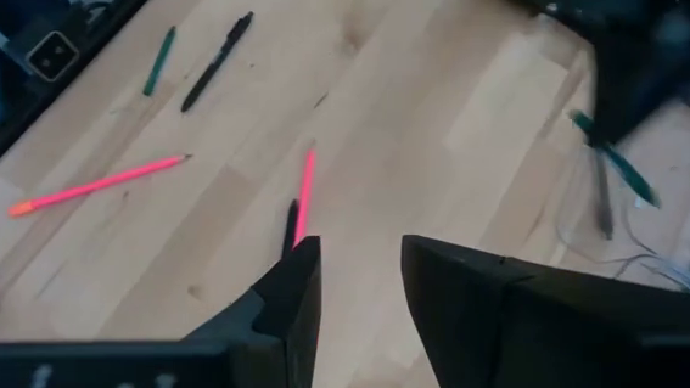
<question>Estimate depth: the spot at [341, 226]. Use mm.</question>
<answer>433 mm.</answer>
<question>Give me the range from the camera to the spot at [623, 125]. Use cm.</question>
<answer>I'd say 24.8 cm.</answer>
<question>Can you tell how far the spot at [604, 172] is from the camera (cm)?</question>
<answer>The camera is 50.2 cm from the spot at [604, 172].</answer>
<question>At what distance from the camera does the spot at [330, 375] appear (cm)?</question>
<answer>Depth: 40.1 cm.</answer>
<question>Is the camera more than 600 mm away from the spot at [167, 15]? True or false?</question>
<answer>false</answer>
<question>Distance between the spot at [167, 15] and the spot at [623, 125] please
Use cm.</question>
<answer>approx 46.1 cm</answer>
